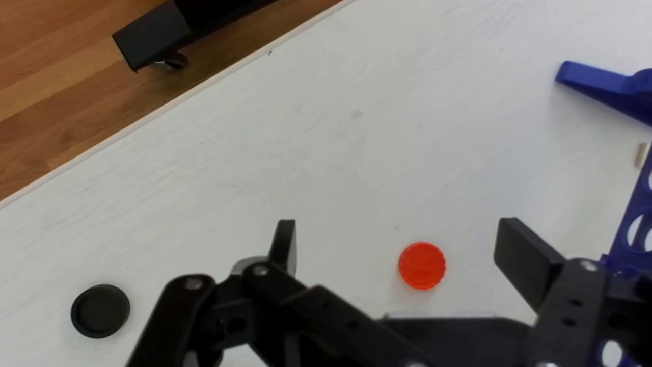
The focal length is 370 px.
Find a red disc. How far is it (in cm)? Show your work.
Pixel: (422, 265)
Endpoints: (397, 266), (446, 266)
Size in pixels = 446 - 397 = 49 px
True size ≈ 3.4 cm
Distance from the camera = focal length · true size / size in pixels = 370 · 3.4 / 49 = 25.7 cm
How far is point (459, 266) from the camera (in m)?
0.259
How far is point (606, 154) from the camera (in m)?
0.267
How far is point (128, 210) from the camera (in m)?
0.232
